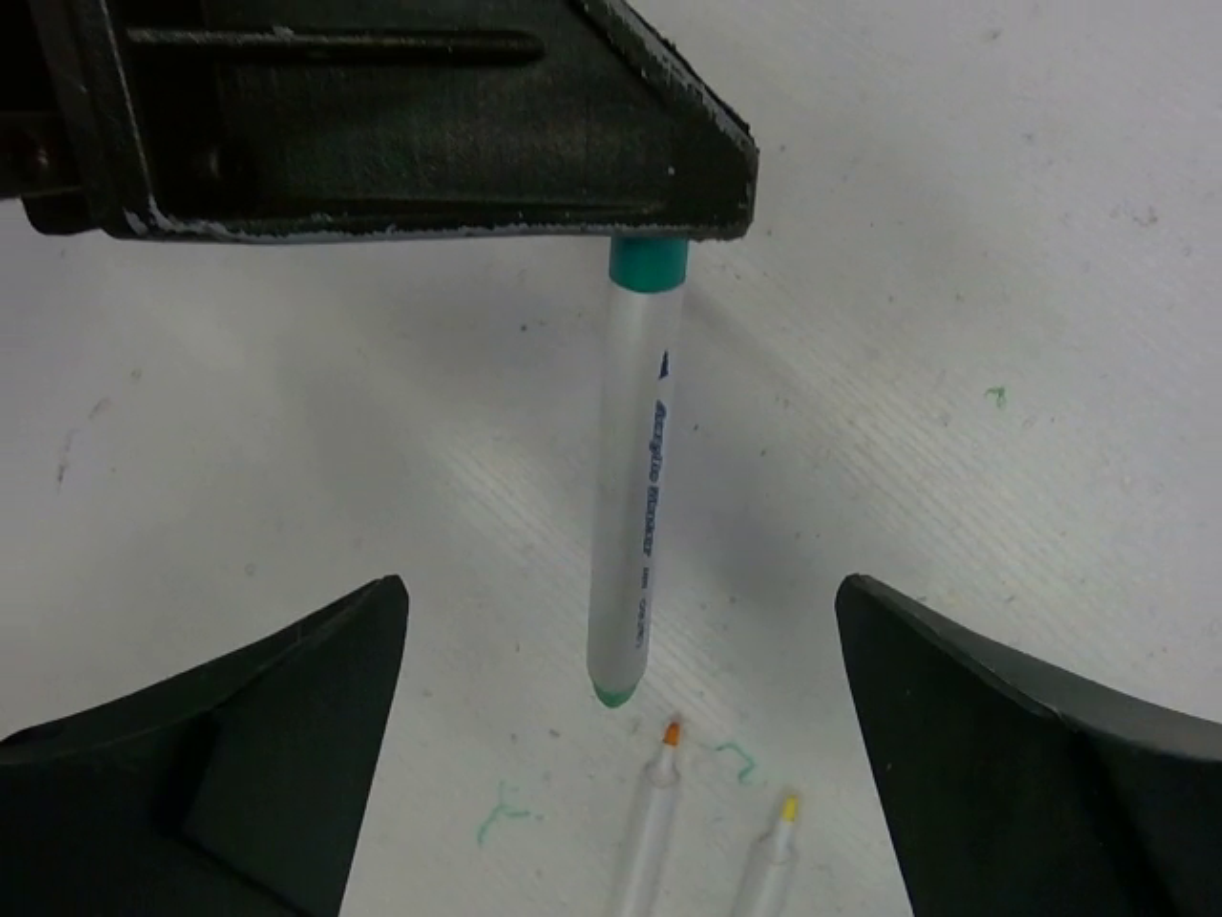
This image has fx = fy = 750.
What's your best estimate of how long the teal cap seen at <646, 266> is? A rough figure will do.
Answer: 11 mm
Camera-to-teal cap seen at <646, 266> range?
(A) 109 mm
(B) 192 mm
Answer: A
